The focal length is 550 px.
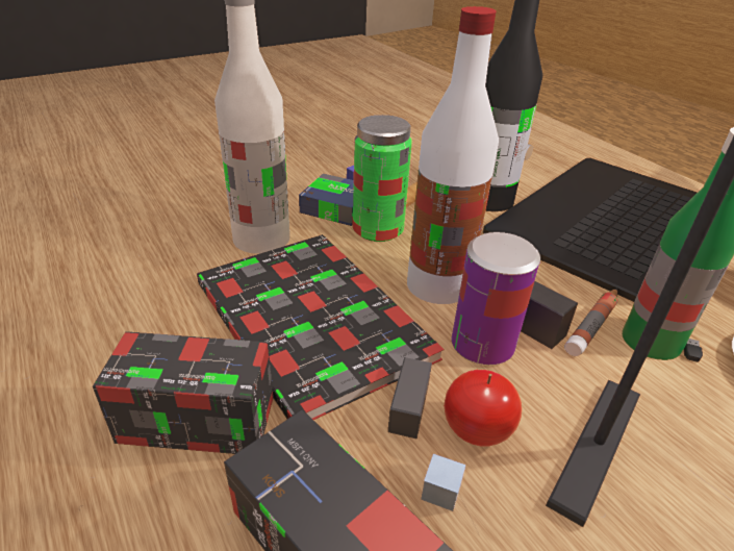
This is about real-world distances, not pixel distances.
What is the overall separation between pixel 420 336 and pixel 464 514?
188 mm

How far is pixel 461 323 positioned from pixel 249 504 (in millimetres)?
269

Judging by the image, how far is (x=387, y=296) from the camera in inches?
24.54

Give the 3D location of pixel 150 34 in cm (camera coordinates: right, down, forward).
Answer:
(-52.2, -58.0, 133.1)

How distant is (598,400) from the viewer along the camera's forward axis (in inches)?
20.41

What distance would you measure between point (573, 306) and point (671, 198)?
39.2 centimetres

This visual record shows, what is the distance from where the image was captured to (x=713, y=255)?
503 millimetres

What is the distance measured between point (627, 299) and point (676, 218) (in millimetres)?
162

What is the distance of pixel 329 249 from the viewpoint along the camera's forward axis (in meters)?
0.695

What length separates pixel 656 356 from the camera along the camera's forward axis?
22.78 inches

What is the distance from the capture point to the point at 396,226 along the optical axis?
0.729 metres

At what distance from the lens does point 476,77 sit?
511 mm

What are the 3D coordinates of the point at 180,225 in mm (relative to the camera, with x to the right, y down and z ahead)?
(-257, -69, 757)

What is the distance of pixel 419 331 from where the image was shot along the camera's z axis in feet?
1.895

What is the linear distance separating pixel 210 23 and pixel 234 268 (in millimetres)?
992

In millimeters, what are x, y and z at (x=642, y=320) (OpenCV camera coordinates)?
(280, 46, 571)

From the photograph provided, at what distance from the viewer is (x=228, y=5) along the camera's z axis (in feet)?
1.840

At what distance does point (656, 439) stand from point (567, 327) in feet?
0.450
